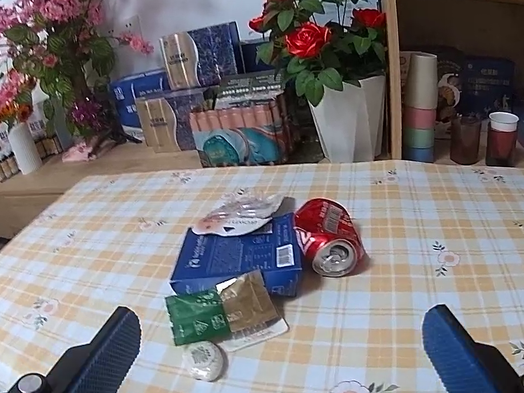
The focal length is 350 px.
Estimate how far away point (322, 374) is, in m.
0.305
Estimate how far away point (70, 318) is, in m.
0.396
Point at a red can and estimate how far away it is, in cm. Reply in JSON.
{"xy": [328, 236], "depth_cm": 39.1}
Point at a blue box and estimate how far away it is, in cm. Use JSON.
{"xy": [210, 259], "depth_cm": 41.1}
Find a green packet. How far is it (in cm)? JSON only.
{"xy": [197, 316], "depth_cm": 34.2}
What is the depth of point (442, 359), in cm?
9.5
